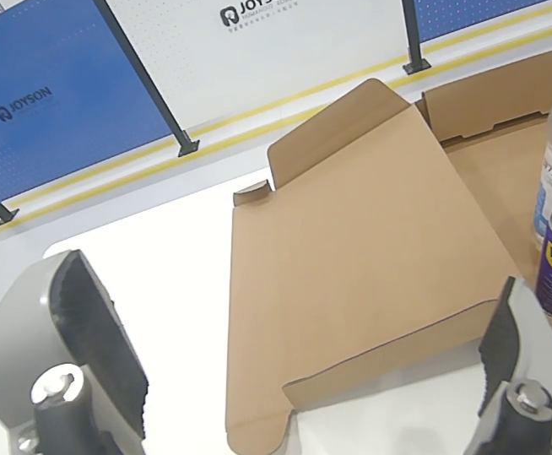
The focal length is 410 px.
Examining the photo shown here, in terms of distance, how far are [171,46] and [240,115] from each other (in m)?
0.542

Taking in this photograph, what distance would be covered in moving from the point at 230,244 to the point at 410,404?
29.5 cm

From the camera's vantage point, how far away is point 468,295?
294 mm

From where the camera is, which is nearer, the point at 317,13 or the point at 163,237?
the point at 163,237

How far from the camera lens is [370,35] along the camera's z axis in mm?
2300

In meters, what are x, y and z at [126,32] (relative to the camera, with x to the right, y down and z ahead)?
(-0.799, -1.039, 2.227)

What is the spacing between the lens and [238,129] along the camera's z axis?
8.226 ft

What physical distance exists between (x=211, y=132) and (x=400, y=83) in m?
1.172

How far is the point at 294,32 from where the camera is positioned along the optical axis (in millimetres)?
2267

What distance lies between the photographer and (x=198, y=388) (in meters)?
0.386

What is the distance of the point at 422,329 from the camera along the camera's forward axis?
251mm

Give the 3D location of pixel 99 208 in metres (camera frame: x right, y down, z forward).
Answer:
(-1.064, -0.110, 2.479)

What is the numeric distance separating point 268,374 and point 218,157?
2116mm

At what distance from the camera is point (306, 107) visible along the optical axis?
239.5 centimetres

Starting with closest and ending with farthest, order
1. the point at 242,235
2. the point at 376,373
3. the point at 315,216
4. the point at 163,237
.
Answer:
the point at 376,373
the point at 315,216
the point at 242,235
the point at 163,237

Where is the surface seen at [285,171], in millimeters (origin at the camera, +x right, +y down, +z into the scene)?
(13, -72, 534)

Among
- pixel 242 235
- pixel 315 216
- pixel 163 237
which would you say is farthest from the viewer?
pixel 163 237

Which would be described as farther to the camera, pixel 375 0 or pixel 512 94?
pixel 375 0

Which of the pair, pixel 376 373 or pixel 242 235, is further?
pixel 242 235

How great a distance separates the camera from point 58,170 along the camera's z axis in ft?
9.066

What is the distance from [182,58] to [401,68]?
126.0 cm

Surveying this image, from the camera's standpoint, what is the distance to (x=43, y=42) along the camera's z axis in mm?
2239

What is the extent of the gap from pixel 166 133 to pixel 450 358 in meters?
2.554
